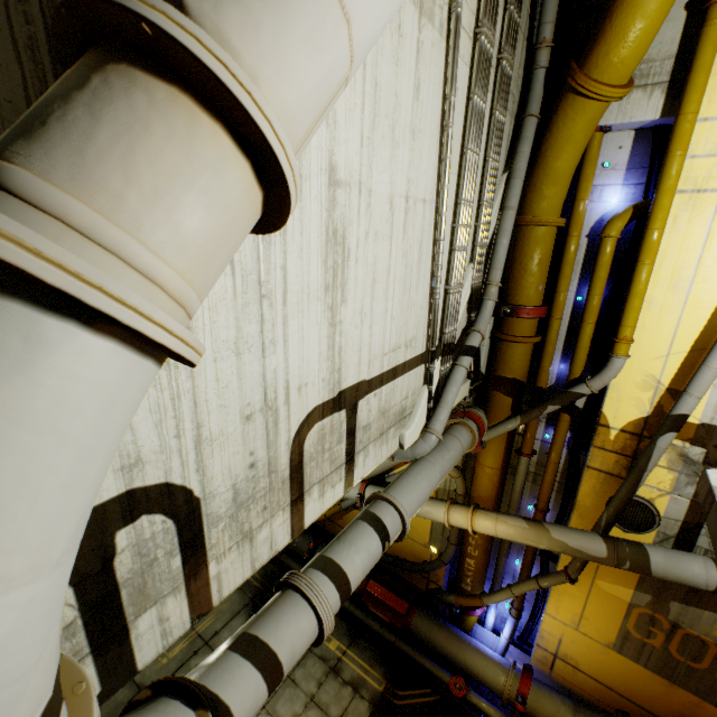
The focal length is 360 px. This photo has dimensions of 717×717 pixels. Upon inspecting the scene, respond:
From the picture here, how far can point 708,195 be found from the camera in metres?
5.29

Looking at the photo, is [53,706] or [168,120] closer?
[168,120]

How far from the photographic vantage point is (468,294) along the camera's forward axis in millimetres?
5914

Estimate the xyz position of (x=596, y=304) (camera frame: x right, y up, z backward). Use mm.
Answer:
(4288, 979, -6457)

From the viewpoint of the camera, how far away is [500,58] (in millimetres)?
4945

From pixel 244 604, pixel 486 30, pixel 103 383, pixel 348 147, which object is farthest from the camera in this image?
pixel 244 604

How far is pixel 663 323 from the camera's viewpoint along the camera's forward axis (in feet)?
19.5

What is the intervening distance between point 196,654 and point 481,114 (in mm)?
12823

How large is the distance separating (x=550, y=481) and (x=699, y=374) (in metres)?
3.43

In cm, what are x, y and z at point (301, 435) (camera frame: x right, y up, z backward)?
(-52, -71, -331)

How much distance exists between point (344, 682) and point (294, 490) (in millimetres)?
8359

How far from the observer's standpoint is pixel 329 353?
3387 millimetres

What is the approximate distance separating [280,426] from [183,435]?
2.87 feet

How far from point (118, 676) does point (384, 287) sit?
147 inches

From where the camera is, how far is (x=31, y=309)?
0.63m

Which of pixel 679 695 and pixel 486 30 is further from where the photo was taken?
pixel 679 695

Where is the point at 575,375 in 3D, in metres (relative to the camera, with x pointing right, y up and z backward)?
(4.18, -0.33, -6.91)

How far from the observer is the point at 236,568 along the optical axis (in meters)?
2.99

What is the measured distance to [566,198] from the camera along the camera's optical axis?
668 cm

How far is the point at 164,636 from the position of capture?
254 cm

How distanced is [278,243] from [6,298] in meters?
2.12

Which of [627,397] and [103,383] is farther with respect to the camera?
[627,397]

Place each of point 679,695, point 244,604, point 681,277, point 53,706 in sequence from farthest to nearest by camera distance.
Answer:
point 244,604, point 679,695, point 681,277, point 53,706
